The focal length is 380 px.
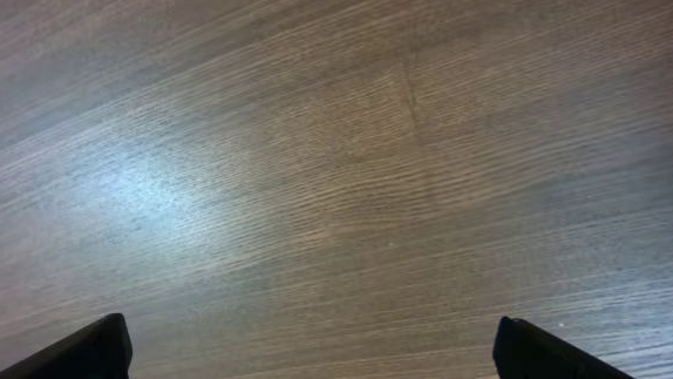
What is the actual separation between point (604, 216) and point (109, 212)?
353mm

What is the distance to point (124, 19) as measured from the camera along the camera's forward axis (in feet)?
0.904

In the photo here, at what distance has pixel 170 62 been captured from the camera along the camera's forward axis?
274 mm

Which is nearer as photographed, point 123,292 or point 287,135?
point 287,135

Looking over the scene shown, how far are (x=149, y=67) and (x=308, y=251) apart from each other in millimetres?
180

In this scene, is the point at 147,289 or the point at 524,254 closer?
the point at 524,254

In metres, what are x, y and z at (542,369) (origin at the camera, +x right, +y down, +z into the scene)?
(0.042, 0.037, 0.078)

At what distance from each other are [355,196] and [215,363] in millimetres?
176

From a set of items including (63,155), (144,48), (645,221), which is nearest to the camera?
(645,221)

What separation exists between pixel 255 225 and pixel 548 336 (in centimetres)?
22.2

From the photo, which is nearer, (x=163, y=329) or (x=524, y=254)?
(x=524, y=254)

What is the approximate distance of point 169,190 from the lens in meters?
0.285

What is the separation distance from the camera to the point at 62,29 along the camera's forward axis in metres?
0.284

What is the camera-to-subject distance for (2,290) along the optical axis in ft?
1.057

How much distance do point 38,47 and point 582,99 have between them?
0.392 m

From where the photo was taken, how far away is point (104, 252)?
30.1 centimetres

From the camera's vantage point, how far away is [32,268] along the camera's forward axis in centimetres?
31.4

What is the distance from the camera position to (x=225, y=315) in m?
0.290

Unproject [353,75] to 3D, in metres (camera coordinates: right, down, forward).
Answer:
(0.011, -0.076, 0.255)

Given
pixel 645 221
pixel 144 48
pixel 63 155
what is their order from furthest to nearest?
1. pixel 63 155
2. pixel 144 48
3. pixel 645 221

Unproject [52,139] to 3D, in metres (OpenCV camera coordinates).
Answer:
(-0.231, -0.041, 0.297)

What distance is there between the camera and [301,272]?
27.6 cm

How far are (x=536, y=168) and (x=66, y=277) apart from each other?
372 millimetres
